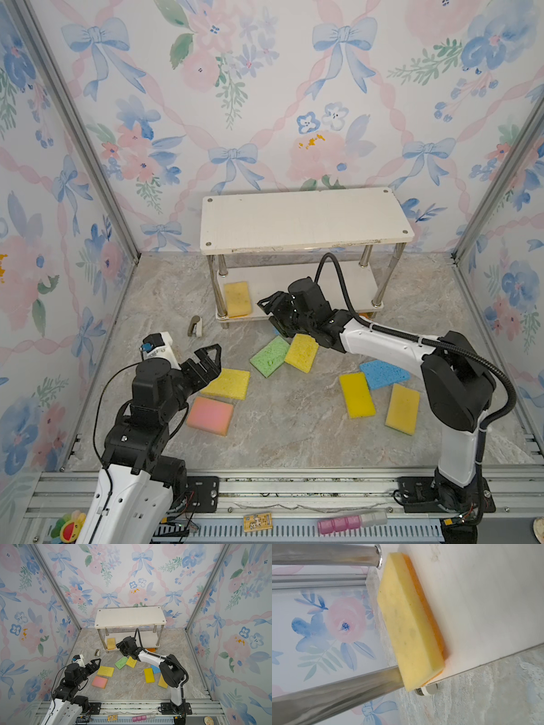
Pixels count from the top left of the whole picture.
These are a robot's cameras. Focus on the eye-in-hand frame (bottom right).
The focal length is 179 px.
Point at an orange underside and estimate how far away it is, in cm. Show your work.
Position in the image: (426, 606)
Edges: (405, 554), (446, 657)
Size in pixels = √((446 − 405)² + (657 − 554)²) = 111 px
Actual size ≈ 10.5 cm
Depth = focal length × actual size ÷ size in pixels = 179 × 10.5 ÷ 111 = 16.9 cm
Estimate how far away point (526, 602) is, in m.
0.090
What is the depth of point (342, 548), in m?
0.228
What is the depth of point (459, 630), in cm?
13.6
